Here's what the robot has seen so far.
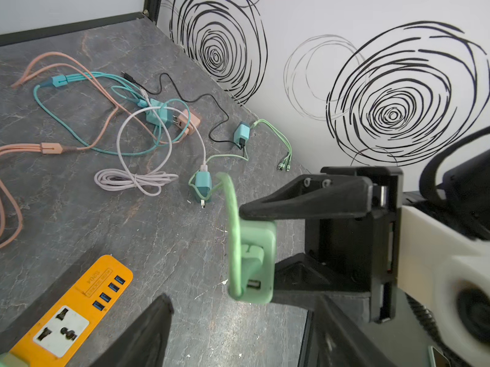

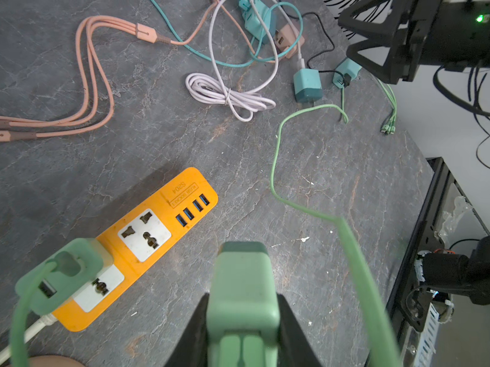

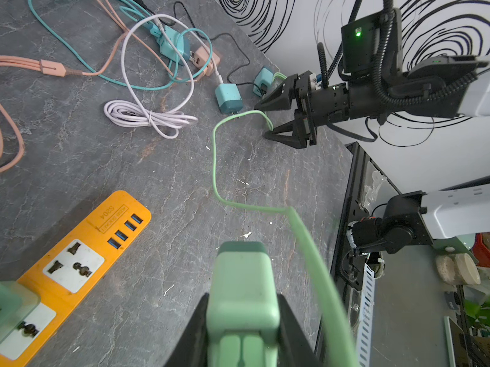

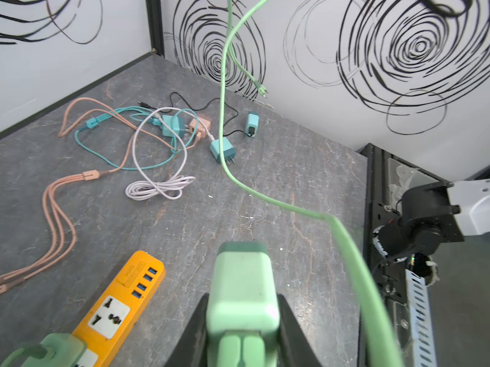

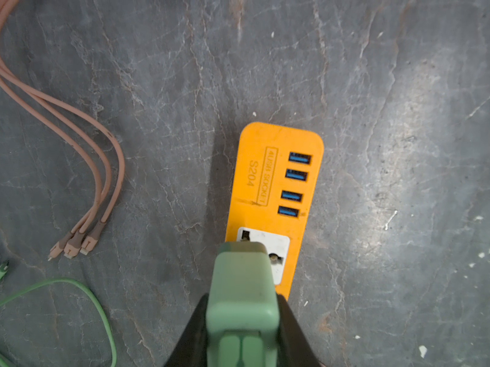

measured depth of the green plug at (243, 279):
77 millimetres
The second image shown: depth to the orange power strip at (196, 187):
218 millimetres
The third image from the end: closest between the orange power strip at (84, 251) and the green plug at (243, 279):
the green plug
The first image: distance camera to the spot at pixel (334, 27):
468 millimetres
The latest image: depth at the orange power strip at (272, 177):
123 millimetres
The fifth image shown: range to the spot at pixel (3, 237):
190 millimetres
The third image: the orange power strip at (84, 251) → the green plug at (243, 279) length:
193 millimetres
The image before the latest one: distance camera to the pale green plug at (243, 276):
82 millimetres
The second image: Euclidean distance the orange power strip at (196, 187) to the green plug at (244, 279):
151 millimetres
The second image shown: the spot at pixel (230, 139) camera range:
286 millimetres
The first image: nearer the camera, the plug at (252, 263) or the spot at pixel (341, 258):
the plug at (252, 263)
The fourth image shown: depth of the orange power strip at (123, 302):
258 millimetres
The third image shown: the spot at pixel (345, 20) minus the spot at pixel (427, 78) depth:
223 millimetres
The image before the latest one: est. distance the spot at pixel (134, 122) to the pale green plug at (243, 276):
487 millimetres
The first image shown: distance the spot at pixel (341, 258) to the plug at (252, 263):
84 millimetres
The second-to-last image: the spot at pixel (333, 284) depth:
363 millimetres
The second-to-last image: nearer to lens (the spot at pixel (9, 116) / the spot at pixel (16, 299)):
the spot at pixel (16, 299)
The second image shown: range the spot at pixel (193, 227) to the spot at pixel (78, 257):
121 millimetres
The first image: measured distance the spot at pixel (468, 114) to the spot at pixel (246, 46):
543 millimetres
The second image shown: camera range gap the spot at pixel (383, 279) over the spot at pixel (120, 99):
118 millimetres
